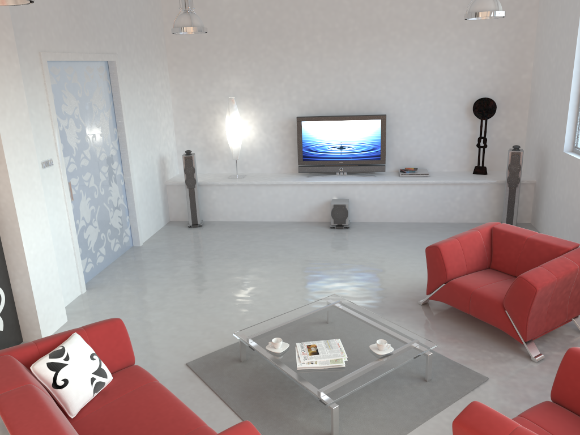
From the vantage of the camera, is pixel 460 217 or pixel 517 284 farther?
pixel 460 217

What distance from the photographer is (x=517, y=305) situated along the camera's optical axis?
402 centimetres

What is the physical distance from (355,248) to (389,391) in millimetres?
3023

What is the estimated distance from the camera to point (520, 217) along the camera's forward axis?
7.32m

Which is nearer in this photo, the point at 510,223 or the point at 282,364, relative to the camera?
the point at 282,364

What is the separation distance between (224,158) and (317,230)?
6.96 ft

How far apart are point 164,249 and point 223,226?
117 cm

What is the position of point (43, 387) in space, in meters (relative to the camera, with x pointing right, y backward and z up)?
(-1.44, -2.92, -0.99)

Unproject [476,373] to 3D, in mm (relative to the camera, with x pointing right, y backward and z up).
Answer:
(1440, -3875, -1204)

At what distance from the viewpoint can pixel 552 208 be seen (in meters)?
6.47

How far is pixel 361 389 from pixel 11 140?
136 inches

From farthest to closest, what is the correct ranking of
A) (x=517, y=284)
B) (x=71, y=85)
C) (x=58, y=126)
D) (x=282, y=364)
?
1. (x=71, y=85)
2. (x=58, y=126)
3. (x=517, y=284)
4. (x=282, y=364)

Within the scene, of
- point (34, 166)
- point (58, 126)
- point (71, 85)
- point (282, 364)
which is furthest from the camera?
point (71, 85)

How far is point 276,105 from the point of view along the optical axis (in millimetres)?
7936

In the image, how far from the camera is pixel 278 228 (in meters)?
7.53

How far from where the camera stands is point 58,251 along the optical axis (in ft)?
16.9

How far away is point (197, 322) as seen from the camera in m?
4.86

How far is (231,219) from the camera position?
7963 millimetres

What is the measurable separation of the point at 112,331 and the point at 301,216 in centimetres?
461

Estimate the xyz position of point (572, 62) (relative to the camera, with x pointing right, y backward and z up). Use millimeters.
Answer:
(3300, -5859, 1814)

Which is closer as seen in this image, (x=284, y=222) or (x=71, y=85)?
(x=71, y=85)

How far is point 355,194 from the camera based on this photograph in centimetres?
757

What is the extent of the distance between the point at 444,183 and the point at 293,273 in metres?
2.85
